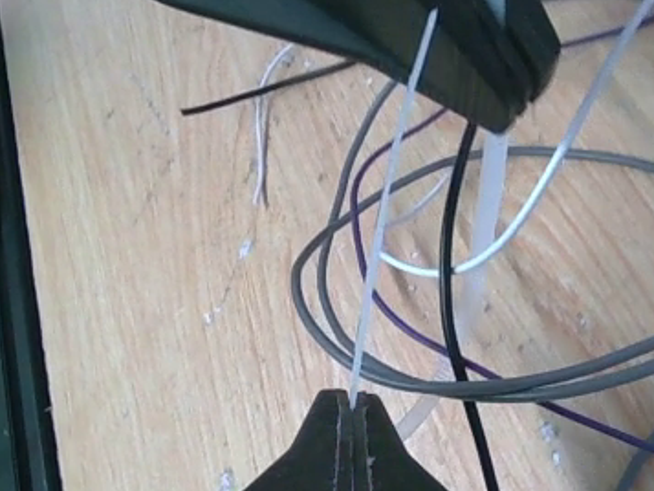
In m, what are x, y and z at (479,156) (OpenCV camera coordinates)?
(0.047, -0.027, 0.224)

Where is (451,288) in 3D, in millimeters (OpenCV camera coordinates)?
(37, 13, 212)

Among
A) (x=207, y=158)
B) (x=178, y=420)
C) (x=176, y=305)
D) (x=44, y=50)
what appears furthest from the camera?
(x=44, y=50)

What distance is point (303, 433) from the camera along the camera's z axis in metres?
0.114

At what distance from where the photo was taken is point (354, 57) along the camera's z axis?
13.4cm

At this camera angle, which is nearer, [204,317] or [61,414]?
[204,317]

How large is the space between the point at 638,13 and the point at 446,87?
0.382ft

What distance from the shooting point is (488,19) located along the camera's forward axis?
0.110 meters

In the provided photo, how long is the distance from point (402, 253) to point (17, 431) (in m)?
0.196

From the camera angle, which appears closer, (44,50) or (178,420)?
(178,420)

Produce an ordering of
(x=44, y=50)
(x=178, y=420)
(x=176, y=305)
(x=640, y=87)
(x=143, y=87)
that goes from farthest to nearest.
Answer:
(x=44, y=50) > (x=143, y=87) > (x=176, y=305) > (x=178, y=420) > (x=640, y=87)

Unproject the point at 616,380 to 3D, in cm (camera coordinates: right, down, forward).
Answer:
(7.1, 3.3, 17.1)

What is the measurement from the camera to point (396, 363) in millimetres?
216

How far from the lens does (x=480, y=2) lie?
4.33 inches

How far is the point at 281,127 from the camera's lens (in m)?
0.283

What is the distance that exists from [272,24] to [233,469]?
155 mm

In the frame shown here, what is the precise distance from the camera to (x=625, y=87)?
20.6 cm

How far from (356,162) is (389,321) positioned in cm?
6.2

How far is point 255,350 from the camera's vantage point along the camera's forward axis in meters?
0.250

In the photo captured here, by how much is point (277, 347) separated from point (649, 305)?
0.397 feet

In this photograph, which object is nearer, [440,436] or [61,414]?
[440,436]

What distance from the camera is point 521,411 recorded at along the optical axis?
0.188m

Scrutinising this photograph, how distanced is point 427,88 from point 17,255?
11.28 inches
